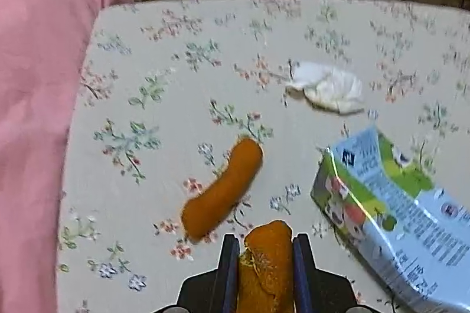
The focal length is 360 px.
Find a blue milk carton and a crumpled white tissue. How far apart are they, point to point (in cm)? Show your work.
Blue milk carton: at (411, 232), depth ≈ 18.2 cm
Crumpled white tissue: at (327, 85), depth ≈ 27.8 cm
Offset across the image ≈ 10.1 cm
Depth offset = 27.8 - 18.2 = 9.6 cm
Distance = √(offset across the image² + depth offset²) = √(10.1² + 9.6²) = 13.9 cm
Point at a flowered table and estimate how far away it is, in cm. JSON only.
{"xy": [411, 48], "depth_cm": 35.7}
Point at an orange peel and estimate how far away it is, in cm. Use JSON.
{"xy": [261, 296], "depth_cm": 10.0}
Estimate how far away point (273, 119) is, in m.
0.268
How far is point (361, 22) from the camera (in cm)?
37.2
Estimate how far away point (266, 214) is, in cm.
21.9
